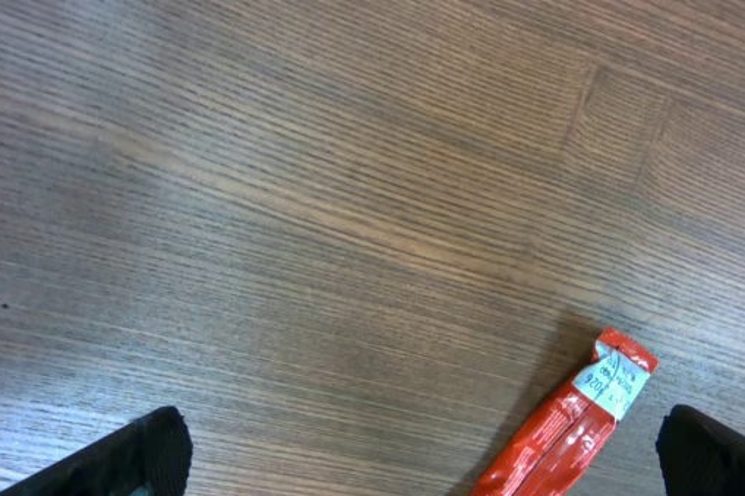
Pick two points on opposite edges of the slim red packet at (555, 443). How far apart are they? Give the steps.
Physical size ~ 3.0 cm
Edge pixels: (527, 421), (586, 467)
Size in pixels = sqrt((586 - 527)**2 + (467 - 421)**2) = 75 px
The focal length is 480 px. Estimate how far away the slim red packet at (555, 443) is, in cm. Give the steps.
Distance from the camera = focal length * physical size / size in pixels = 480 * 3.0 / 75 = 19.2 cm
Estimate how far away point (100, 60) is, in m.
0.164
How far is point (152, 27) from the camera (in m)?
0.165
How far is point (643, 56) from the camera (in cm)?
19.4
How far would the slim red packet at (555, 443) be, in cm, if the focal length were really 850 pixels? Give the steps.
Distance from the camera = focal length * physical size / size in pixels = 850 * 3.0 / 75 = 34.0 cm
